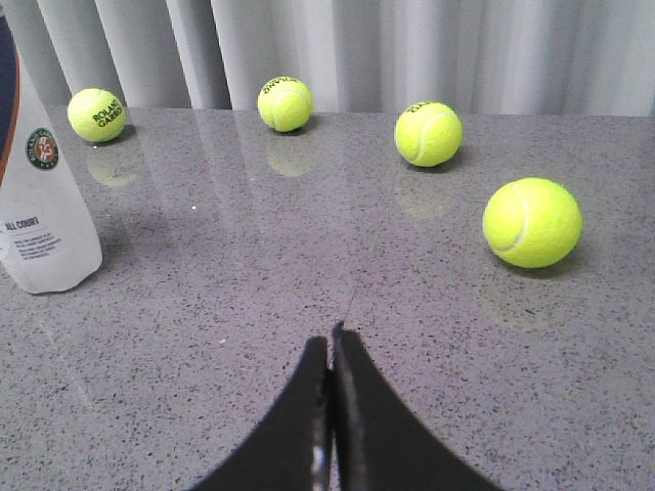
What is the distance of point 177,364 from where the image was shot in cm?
33.6

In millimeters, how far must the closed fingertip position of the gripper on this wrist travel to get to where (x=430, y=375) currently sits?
210

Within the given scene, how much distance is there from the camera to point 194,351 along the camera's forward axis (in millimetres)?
344

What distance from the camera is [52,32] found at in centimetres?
74.6

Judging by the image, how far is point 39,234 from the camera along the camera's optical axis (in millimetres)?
377

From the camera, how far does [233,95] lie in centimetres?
73.4

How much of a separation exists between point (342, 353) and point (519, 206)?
0.951 ft

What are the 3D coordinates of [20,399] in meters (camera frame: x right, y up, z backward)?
(-0.193, -0.106, -0.324)

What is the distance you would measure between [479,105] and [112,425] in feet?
1.853

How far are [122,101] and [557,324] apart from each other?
723mm

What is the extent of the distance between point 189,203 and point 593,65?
491mm

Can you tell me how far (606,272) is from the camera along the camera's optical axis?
0.373 meters

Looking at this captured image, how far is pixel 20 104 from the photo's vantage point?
332 millimetres

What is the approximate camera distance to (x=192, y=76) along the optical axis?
2.397 feet

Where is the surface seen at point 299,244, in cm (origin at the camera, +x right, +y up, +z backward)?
(-2.2, -1.0, -43.5)

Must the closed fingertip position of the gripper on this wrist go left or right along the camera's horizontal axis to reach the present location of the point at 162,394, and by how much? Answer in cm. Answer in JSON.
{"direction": "left", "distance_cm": 10.4}

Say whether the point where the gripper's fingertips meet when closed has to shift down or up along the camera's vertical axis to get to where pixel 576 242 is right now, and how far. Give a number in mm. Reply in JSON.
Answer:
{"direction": "up", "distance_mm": 25}

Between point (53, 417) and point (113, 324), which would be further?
point (113, 324)

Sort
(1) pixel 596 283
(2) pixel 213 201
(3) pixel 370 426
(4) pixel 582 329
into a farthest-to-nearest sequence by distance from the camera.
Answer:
(2) pixel 213 201 → (1) pixel 596 283 → (4) pixel 582 329 → (3) pixel 370 426

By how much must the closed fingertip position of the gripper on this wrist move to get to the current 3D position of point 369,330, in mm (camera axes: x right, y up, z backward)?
(28, -34, -227)

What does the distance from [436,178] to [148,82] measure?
0.493 metres

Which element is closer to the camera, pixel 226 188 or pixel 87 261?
pixel 87 261

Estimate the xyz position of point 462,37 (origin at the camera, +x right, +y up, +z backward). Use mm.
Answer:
(168, 240, -620)

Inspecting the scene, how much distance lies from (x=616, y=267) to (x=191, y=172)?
425 millimetres

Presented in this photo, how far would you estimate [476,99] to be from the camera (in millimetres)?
662

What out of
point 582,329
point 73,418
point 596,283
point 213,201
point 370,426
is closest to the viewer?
point 370,426
